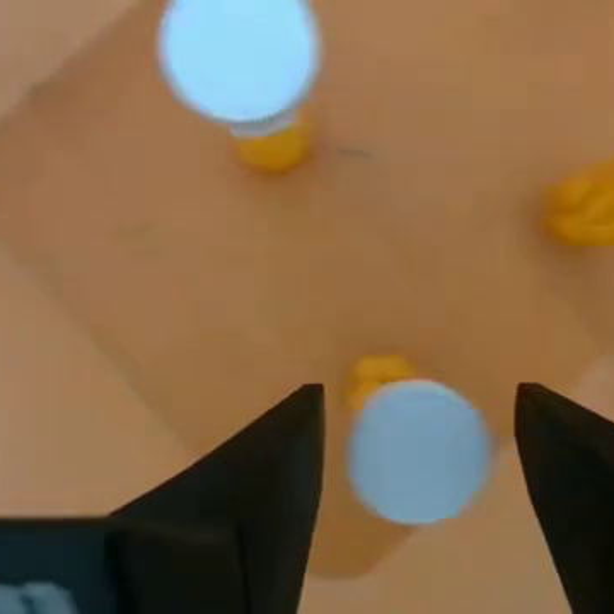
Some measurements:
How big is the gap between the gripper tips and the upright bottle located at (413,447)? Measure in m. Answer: 0.015
